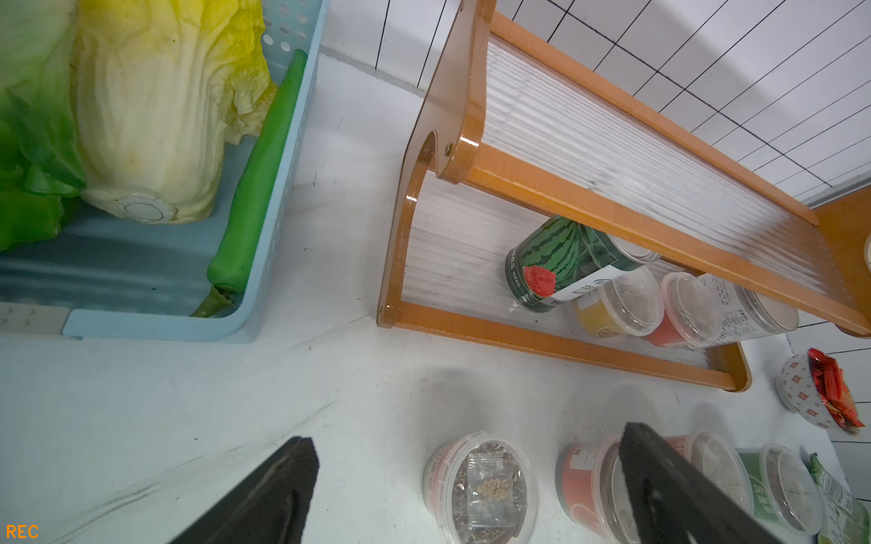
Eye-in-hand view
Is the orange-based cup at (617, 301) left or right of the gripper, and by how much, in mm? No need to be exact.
right 163
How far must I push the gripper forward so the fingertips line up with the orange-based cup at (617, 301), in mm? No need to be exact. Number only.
184
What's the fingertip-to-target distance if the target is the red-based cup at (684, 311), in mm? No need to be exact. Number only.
343
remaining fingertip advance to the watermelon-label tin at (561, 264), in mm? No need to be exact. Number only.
165
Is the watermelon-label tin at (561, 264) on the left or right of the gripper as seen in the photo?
right
